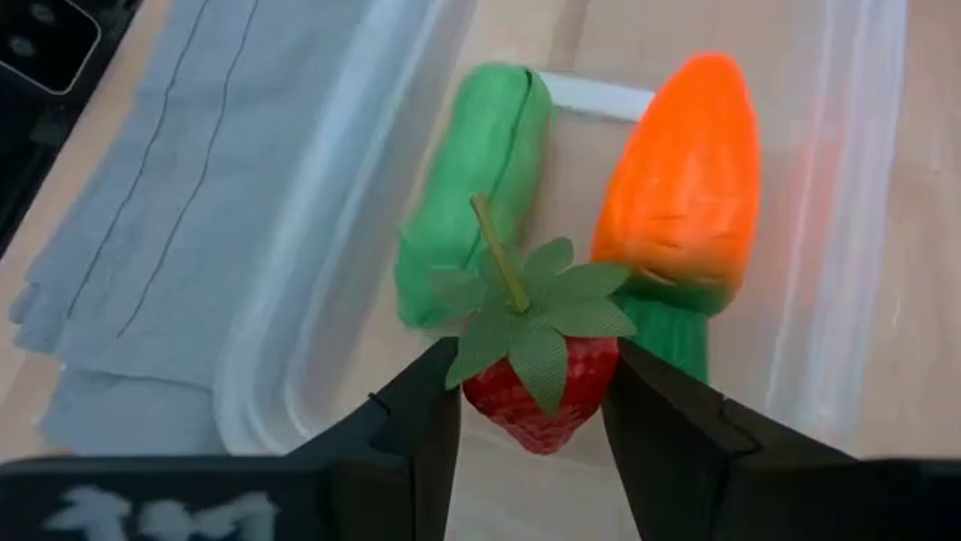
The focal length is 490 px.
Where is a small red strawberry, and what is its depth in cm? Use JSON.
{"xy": [535, 362], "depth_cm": 8.6}
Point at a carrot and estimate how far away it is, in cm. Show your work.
Position in the image: (679, 215)
Opposite edges: (610, 185), (754, 228)
Size in the image = sqrt((754 - 610)**2 + (228 - 185)**2) = 150 px
Physical size ~ 3.4 cm
Distance from the camera = focal length * physical size / size in the image = 490 * 3.4 / 150 = 11.1 cm
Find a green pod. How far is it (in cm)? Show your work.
Position in the image: (488, 152)
Opposite edges: (424, 326), (526, 69)
Size in the image = sqrt((526 - 424)**2 + (326 - 69)**2) = 277 px
Physical size ~ 8.5 cm
Distance from the camera = focal length * physical size / size in the image = 490 * 8.5 / 277 = 15.0 cm
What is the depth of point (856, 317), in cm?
13.2
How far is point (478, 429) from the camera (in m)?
0.15
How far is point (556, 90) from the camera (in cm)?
17.5
